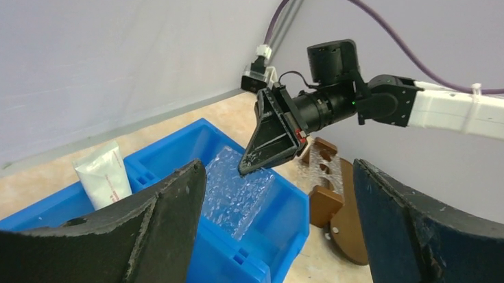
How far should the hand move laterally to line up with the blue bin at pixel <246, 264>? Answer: Probably 3.4 cm to the left.
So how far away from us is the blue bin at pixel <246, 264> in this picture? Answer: Roughly 31.4 cm.
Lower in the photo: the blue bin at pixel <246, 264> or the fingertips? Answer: The blue bin at pixel <246, 264> is lower in the photo.
